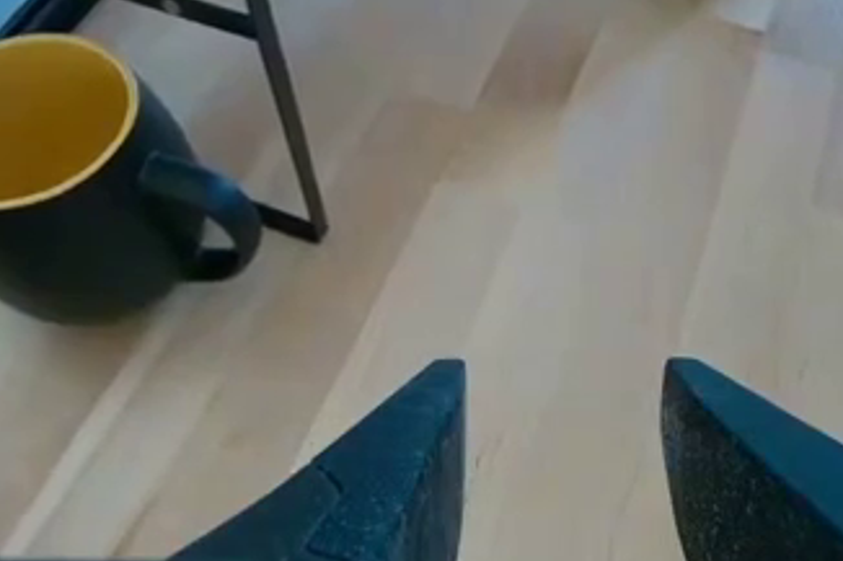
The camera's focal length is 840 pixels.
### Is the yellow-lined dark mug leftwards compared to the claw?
yes

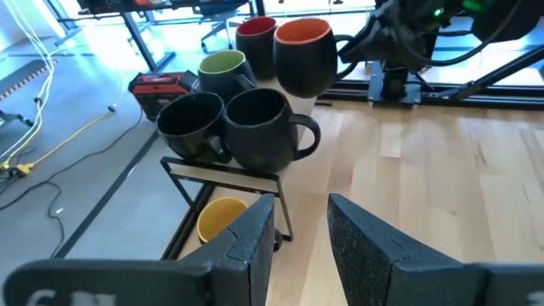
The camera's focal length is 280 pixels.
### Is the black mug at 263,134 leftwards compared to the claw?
yes

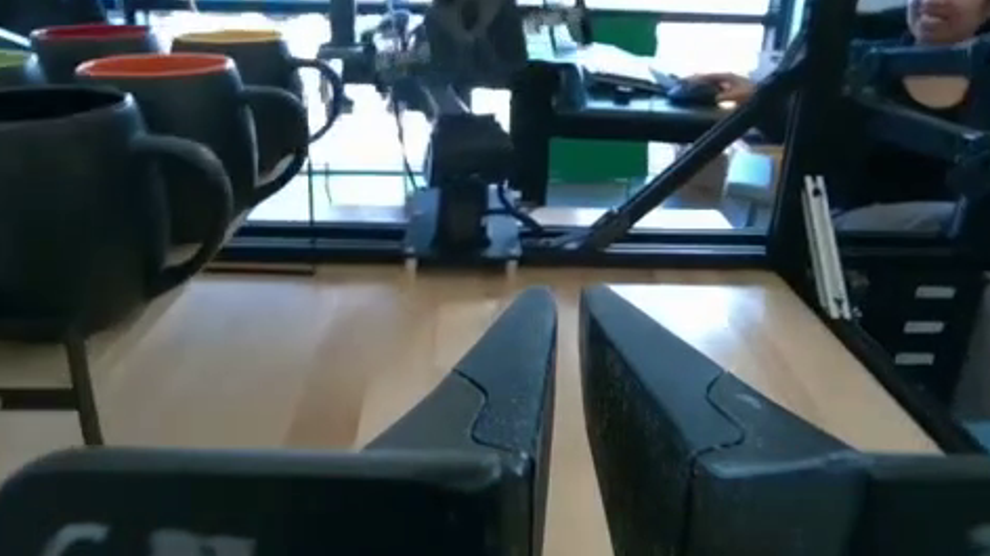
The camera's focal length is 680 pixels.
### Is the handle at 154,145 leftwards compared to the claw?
yes

